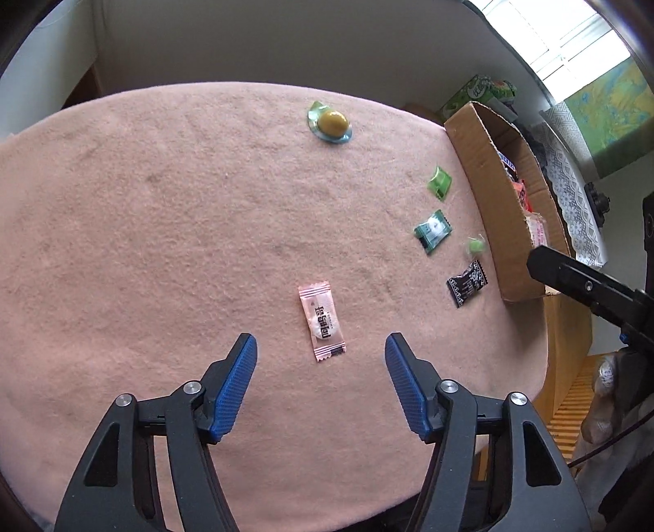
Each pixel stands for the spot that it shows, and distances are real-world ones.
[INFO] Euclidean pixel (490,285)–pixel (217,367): 10.9 inches
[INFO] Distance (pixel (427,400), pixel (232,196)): 6.6 inches
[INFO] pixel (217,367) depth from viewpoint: 3.6 inches
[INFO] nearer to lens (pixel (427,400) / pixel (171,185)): pixel (427,400)
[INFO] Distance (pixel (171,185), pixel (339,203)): 5.1 inches
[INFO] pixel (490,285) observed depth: 9.4 inches
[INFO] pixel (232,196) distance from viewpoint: 6.5 inches
